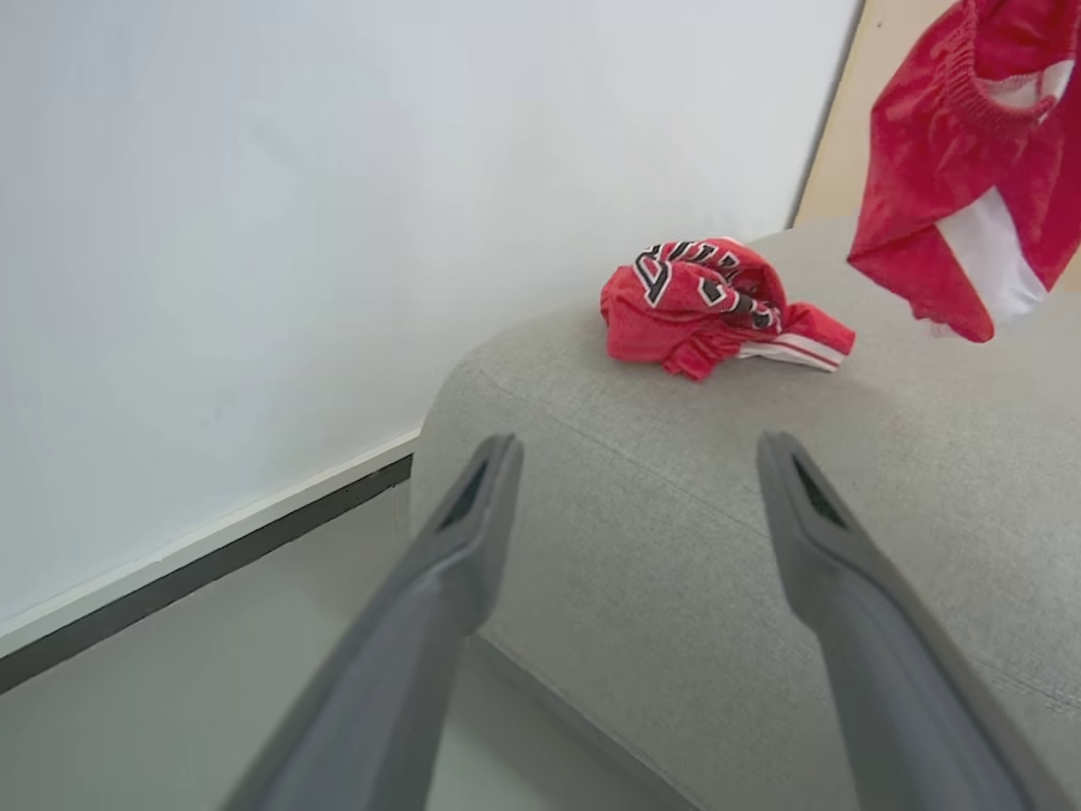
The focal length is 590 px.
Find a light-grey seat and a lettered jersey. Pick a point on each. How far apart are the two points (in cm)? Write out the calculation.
Light-grey seat: at (976, 508), depth ≈ 37.7 cm
Lettered jersey: at (696, 300), depth ≈ 40.9 cm
Gap in the image plane ≈ 22.6 cm
Depth gap = 40.9 - 37.7 = 3.2 cm
Straight-line distance = √(gap in the image plane² + depth gap²) = √(22.6² + 3.2²) = 22.8 cm
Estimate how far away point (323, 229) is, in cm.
55.8
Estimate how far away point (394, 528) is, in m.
0.725
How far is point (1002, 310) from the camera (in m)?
0.332
